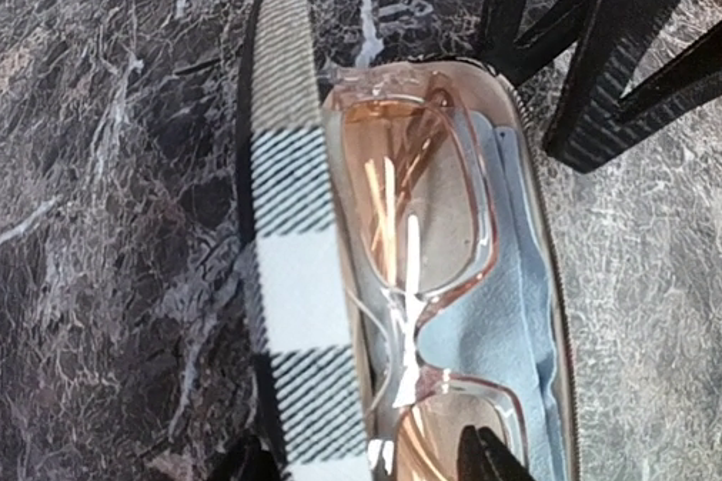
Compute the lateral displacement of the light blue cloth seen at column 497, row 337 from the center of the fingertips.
3.2 cm to the right

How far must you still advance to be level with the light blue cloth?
2.8 cm

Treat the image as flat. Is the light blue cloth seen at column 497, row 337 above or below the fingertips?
above

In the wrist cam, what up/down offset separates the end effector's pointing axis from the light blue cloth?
0.8 cm up

